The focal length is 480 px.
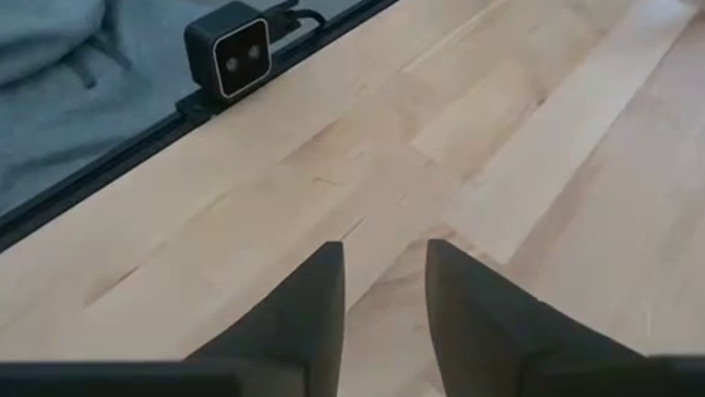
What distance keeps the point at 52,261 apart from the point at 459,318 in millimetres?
236

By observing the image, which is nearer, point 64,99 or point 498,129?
point 498,129

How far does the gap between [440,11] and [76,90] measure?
0.390m

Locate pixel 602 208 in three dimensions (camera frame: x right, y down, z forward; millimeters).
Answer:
(154, 6, 300)

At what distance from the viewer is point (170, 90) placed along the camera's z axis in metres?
0.536

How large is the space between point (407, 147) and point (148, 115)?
33.1 cm

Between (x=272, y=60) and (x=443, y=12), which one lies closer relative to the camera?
(x=272, y=60)

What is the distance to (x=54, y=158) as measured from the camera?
18.42 inches

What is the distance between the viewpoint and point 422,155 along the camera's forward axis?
0.310 metres

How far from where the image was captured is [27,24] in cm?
48.0

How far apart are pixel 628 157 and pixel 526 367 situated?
0.315m

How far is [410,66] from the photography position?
0.360 m

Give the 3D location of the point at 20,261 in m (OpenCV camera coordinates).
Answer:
(-0.170, 0.032, 0.244)

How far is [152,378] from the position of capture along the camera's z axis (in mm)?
35

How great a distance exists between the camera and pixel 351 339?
238 millimetres

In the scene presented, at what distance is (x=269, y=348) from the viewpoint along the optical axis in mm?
61

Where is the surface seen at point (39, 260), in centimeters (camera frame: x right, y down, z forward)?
(-16.1, 3.2, 24.6)

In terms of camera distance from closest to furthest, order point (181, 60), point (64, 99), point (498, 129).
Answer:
point (498, 129), point (64, 99), point (181, 60)

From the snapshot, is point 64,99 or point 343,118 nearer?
point 343,118

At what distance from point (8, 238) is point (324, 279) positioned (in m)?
0.242

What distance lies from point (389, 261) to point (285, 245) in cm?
5.7

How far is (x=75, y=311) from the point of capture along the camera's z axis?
0.233m

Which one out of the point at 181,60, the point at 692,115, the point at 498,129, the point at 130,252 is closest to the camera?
the point at 130,252
